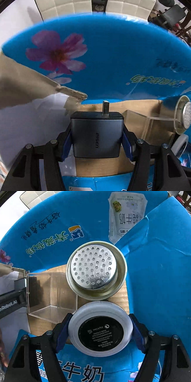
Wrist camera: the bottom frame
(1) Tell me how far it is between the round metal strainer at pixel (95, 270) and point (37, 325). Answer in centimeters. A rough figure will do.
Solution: 18 centimeters
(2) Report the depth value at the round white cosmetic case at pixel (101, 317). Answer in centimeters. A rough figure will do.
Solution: 9 centimeters
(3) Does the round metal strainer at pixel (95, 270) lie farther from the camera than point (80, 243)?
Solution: no
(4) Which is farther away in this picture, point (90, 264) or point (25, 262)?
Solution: point (25, 262)
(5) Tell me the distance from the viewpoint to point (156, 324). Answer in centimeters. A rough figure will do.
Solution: 8 centimeters
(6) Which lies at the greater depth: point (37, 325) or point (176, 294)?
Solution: point (37, 325)
